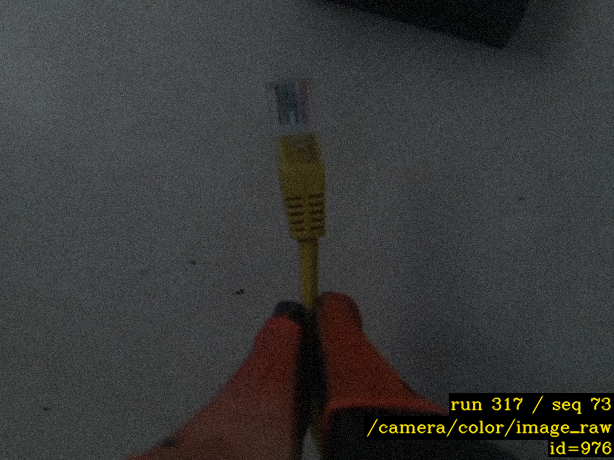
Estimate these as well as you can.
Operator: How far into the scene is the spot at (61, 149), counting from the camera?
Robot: Around 199 mm.
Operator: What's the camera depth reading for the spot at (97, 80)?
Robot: 199 mm or so.
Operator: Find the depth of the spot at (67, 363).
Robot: Depth: 193 mm.
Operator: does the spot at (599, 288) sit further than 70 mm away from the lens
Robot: yes
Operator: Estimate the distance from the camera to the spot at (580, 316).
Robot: Its depth is about 169 mm.
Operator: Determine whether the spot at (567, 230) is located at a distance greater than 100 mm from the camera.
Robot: yes
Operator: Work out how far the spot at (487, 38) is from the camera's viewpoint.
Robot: The spot at (487, 38) sits about 171 mm away.
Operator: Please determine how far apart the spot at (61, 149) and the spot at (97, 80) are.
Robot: The distance is about 33 mm.
